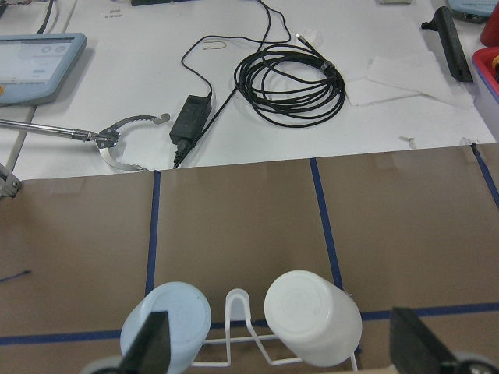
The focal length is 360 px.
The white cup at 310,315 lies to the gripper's right.
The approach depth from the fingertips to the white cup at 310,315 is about 11.7 centimeters.
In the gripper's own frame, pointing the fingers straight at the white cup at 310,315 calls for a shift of 3.4 centimeters to the right and 5.5 centimeters down.
